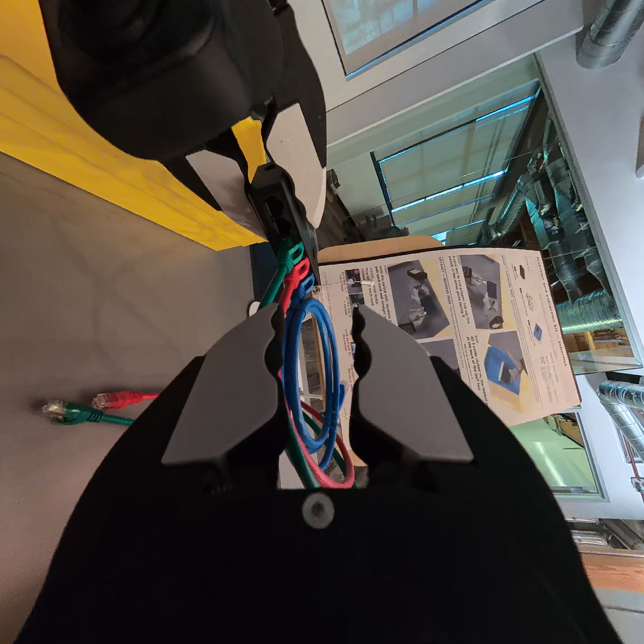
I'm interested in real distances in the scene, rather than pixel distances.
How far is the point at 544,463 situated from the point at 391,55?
16.925 feet

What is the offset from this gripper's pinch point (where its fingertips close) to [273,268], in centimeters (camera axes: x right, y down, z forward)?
(-10.5, -11.2, 45.0)

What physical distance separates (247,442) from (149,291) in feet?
1.031

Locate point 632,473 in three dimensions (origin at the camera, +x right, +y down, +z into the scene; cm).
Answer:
(329.6, 160.2, 286.5)

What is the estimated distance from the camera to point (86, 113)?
0.065 metres

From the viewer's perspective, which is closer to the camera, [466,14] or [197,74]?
[197,74]

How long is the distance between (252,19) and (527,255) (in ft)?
1.818

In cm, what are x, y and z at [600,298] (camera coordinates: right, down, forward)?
(311.2, -26.8, 301.9)

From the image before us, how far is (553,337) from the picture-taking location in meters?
0.476

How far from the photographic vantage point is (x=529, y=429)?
14.462 feet

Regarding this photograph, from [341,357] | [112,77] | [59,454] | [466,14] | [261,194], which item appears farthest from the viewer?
[466,14]

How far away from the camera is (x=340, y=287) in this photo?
432mm

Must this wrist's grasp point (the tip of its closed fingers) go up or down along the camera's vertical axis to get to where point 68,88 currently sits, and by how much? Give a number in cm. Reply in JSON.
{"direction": "up", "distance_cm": 4.8}

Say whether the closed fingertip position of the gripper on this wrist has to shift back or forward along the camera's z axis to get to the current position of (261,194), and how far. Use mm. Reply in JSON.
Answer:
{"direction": "forward", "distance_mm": 24}

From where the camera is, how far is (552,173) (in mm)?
3063

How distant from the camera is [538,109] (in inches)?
135.09

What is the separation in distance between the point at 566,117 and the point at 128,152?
11.577 feet

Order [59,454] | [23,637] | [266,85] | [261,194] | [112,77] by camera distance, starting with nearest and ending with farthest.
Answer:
[23,637] < [112,77] < [266,85] < [261,194] < [59,454]

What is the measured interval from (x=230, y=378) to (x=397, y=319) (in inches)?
14.57

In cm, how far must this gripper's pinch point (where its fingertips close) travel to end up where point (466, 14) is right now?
369.5

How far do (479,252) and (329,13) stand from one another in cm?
307.8

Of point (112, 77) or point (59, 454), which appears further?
point (59, 454)

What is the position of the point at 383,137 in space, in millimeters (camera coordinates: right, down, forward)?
(718, -2143, 3136)

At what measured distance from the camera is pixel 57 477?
0.213 meters

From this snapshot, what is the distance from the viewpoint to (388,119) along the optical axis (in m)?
2.789

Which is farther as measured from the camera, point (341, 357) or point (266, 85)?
point (341, 357)

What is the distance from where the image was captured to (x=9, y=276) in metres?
0.210
